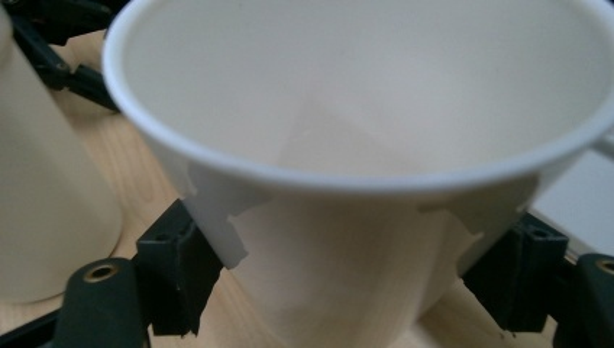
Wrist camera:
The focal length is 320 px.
Q1. Estimate how far the spot at pixel column 71, row 193 lies from the spot at pixel column 104, row 23 in the physical scene. [m] Round it.
A1. Just about 0.20 m.

Q2. i need the depth for the spot at pixel column 78, row 34
[m] Round it.
A2. Close to 0.28 m.

Q3. I'm wondering how far the spot at pixel column 119, row 115 is from the spot at pixel column 607, row 148. [m] Round it.
A3. Approximately 0.35 m.

Q4. How far apart are the spot at pixel column 78, row 34 and the spot at pixel column 122, row 193 in real space, point to point? [m] Round it.
A4. My estimate is 0.18 m.

Q5. More than 0.1 m between the camera and the spot at pixel column 122, row 193?
A5. Yes.

Q6. Give the depth of the spot at pixel column 607, row 148 relative to the camera. [m] Round it.
A6. Roughly 0.20 m.

Q7. The spot at pixel column 71, row 193 is how far from the camera? [m] Round it.
A7. 0.15 m or so.

Q8. What is the distance between the camera and the spot at pixel column 119, row 115? [m] Round it.
A8. Around 0.25 m.

